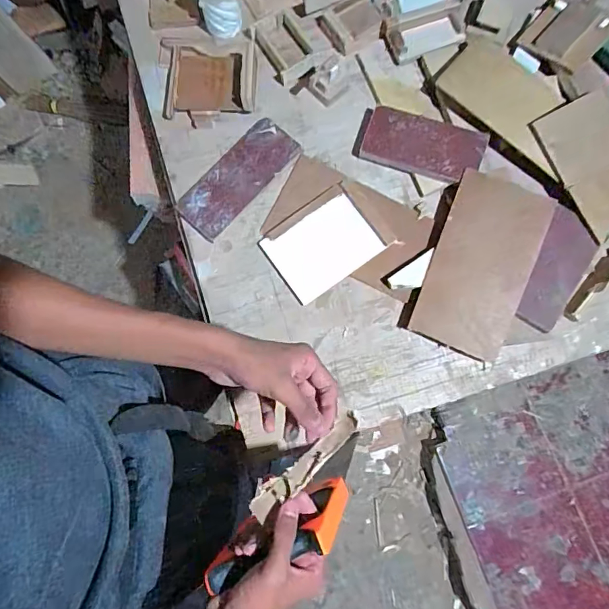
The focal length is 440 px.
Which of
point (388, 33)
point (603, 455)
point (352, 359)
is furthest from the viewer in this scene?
point (603, 455)

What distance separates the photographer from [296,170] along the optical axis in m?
0.750

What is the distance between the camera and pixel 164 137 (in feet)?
2.592

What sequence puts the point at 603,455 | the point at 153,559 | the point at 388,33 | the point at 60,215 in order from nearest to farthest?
1. the point at 153,559
2. the point at 388,33
3. the point at 603,455
4. the point at 60,215

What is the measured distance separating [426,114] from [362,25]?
0.677 ft

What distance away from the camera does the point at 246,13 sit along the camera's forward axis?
33.06 inches

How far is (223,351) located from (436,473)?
1.058m

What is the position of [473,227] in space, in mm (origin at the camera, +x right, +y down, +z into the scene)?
(272, -124, 712)

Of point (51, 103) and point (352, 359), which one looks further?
point (51, 103)

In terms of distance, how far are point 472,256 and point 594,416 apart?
887 mm

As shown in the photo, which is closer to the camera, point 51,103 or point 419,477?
point 419,477

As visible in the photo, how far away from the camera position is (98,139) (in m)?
1.589

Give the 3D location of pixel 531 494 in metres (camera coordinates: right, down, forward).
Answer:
(0.623, 0.522, 1.210)

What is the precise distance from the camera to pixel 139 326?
0.389 meters

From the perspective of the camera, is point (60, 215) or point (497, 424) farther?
point (60, 215)

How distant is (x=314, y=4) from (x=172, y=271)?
0.553m

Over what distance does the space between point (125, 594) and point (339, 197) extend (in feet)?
1.951

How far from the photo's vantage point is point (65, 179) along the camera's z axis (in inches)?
63.16

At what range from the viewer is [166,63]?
808mm

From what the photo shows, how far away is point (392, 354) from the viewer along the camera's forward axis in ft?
2.316

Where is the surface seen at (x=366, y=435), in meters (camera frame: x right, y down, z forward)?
(0.190, 0.404, 1.362)

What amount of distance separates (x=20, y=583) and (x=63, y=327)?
193 millimetres

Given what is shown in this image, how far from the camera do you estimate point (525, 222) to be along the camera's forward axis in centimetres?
71.3
